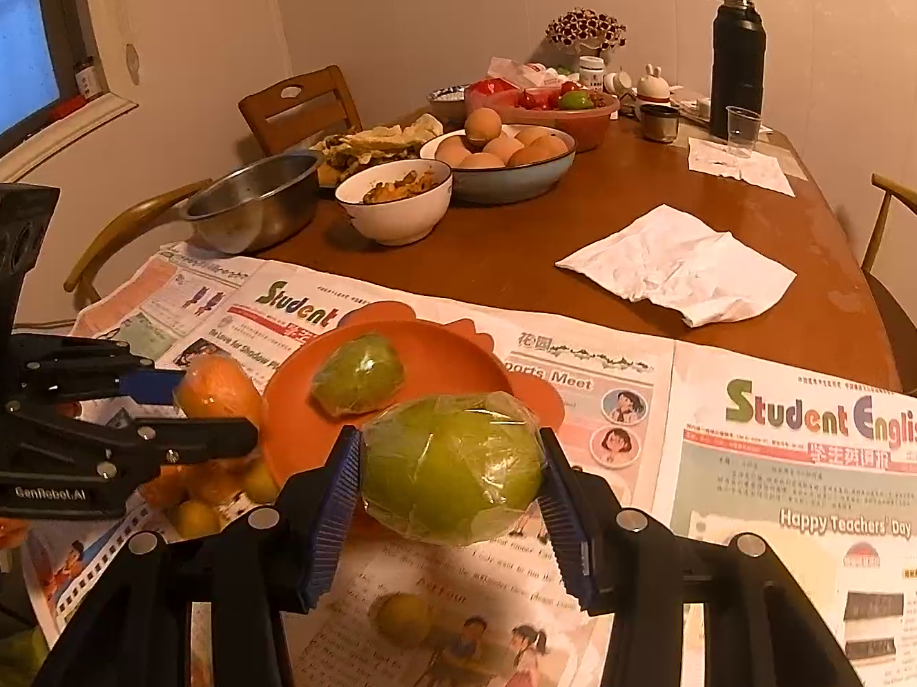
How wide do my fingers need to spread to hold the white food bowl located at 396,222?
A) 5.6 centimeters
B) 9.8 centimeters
B) 9.8 centimeters

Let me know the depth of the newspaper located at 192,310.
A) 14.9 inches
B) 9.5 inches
A) 14.9 inches

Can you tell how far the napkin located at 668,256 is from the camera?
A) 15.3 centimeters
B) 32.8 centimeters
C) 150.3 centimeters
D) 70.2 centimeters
B) 32.8 centimeters

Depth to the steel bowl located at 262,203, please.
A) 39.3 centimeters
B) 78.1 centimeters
A) 39.3 centimeters

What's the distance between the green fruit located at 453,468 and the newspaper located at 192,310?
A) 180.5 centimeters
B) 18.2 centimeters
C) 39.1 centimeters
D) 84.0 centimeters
C) 39.1 centimeters

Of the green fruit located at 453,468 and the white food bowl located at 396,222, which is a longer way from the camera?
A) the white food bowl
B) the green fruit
A) the white food bowl

